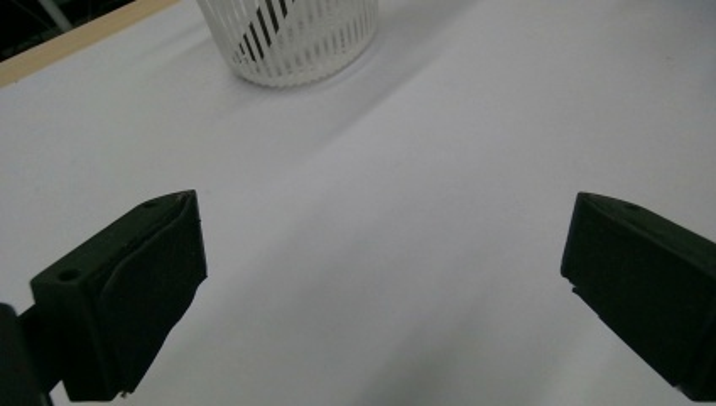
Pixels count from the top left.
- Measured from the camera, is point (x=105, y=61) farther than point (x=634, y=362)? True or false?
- true
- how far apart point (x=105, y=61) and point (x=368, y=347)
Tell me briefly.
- I get 32 cm.
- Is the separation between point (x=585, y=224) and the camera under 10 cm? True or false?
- true
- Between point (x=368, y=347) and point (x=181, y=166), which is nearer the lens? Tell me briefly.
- Point (x=368, y=347).
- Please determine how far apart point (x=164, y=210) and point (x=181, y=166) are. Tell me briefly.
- About 16 cm apart.
